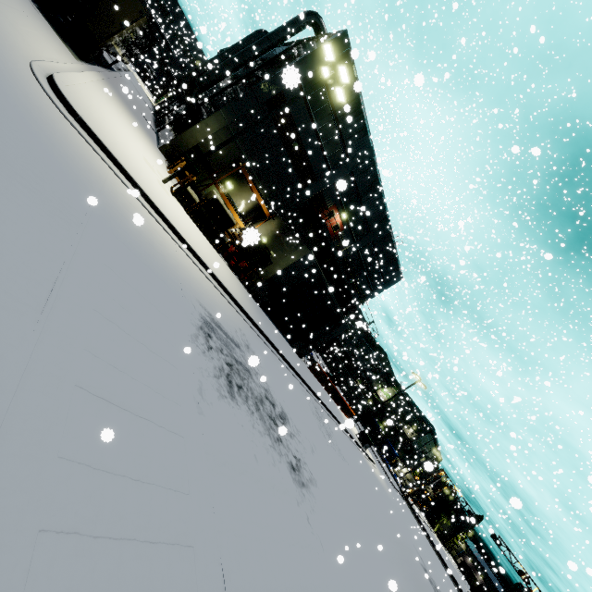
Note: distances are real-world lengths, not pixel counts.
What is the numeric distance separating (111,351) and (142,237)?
483 cm

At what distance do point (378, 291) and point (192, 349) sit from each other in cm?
3207

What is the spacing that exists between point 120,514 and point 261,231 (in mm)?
22207

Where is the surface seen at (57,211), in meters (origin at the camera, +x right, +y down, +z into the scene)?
(-4.01, -1.43, 4.98)

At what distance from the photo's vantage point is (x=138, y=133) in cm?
1573

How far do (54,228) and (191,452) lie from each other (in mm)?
4065

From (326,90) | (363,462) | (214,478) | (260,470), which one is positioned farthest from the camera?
(363,462)

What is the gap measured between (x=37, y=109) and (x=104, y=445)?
7667 millimetres

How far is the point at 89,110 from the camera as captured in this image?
945 cm

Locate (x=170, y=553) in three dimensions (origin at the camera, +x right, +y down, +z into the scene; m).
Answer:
(-1.34, 2.75, 3.16)

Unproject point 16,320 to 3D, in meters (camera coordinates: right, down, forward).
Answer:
(-2.90, 0.25, 3.07)

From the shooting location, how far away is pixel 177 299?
7.68 metres

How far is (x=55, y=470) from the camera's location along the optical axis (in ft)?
8.47

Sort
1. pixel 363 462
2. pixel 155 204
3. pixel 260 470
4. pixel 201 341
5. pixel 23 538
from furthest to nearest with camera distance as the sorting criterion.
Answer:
pixel 363 462
pixel 155 204
pixel 201 341
pixel 260 470
pixel 23 538

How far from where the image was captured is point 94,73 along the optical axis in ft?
46.2

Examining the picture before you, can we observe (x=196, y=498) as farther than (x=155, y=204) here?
No

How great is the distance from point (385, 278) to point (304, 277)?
18216 millimetres

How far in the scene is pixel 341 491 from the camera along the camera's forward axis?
12.1 metres

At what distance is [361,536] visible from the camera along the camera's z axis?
1080cm

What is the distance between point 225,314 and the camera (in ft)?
37.3

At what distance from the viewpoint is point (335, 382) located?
35.4 meters

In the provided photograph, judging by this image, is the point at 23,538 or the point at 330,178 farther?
the point at 330,178

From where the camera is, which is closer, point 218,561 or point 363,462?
point 218,561
